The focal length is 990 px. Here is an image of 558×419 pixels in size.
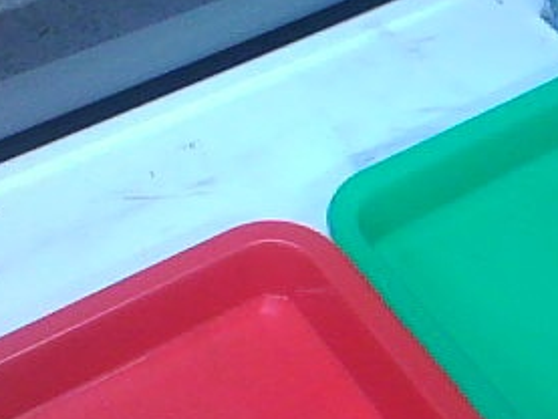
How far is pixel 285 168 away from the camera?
529mm

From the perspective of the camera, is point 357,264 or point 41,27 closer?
point 357,264

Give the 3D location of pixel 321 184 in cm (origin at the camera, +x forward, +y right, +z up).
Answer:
(52.1, 2.2, 1.3)

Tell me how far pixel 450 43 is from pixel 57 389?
317 mm

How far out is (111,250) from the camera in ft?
1.609

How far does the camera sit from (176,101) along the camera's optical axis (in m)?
0.563

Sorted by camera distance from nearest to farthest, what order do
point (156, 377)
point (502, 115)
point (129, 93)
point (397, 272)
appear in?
point (156, 377)
point (397, 272)
point (502, 115)
point (129, 93)

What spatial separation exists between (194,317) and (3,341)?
0.279ft

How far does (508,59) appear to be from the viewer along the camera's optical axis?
58.9cm

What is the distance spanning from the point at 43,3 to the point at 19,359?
170mm

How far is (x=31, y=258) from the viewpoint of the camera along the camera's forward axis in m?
0.486

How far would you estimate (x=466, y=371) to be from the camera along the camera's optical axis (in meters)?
0.407

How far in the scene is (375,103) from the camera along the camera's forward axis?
0.563 m

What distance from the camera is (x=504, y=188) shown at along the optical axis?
51.6cm

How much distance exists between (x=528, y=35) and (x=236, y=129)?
19.4 centimetres

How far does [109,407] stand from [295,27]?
0.282m

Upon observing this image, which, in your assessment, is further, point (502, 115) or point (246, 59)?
point (246, 59)

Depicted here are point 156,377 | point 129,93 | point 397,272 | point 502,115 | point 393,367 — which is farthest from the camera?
point 129,93

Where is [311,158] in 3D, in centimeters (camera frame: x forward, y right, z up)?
(53.4, 1.7, 2.8)

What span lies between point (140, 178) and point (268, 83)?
4.00 inches

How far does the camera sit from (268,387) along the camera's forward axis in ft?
1.423

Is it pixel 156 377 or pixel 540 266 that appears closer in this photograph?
pixel 156 377

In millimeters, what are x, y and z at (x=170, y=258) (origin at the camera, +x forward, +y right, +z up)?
(446, -49, -22)
